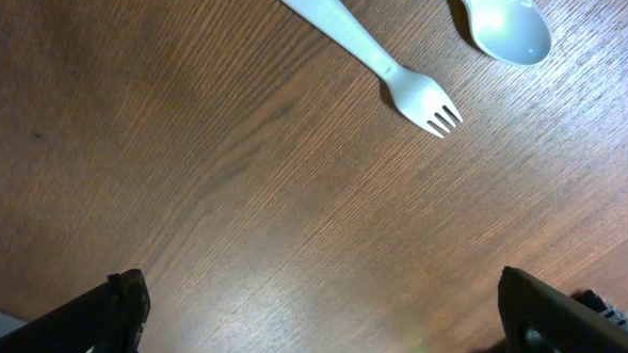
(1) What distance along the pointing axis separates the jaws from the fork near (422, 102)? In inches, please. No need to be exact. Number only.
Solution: 5
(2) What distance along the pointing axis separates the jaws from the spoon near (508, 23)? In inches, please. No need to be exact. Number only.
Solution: 5
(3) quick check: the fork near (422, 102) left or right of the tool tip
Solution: right
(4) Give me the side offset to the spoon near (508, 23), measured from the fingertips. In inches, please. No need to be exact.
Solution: right 4
